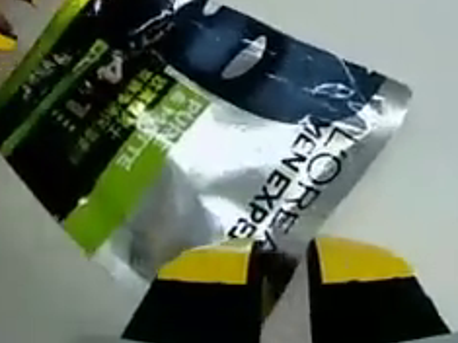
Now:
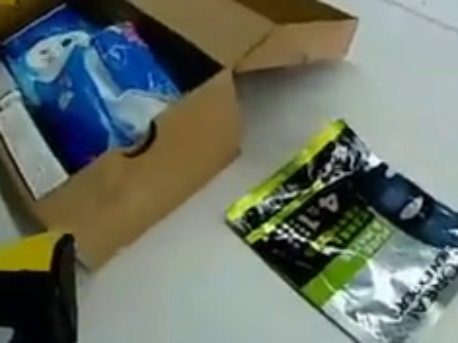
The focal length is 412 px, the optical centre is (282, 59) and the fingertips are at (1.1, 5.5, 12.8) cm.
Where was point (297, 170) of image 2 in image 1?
[64, 30]
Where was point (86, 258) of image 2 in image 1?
out of view
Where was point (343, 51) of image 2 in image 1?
out of view
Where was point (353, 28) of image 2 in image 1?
out of view
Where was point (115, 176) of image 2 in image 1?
out of view
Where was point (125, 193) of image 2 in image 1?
out of view
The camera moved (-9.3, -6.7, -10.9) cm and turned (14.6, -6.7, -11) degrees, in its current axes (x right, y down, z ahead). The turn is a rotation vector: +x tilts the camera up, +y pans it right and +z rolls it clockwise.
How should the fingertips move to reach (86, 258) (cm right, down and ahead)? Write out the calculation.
In image 1: out of view, so can't triangulate
Depth: about 22.4 cm
Right of the camera: about -12.8 cm
Down from the camera: about 13.0 cm
Offset = (right, down, depth) - fingertips = (-12.8, 13.0, 22.4) - (1.1, 5.5, 12.8) = (-13.9, 7.5, 9.6) cm
Is that point where the fingertips would close? no
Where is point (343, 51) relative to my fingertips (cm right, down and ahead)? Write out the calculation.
In image 1: out of view, so can't triangulate
Depth: about 38.4 cm
Right of the camera = (x - centre x) * depth / focal length = (343 - 282) * 38.4 / 412 = 5.7 cm
Down from the camera = (y - centre y) * depth / focal length = (51 - 59) * 38.4 / 412 = -0.7 cm
Offset = (right, down, depth) - fingertips = (5.7, -0.7, 38.4) - (1.1, 5.5, 12.8) = (4.6, -6.2, 25.6) cm
Is that point where the fingertips would close? no
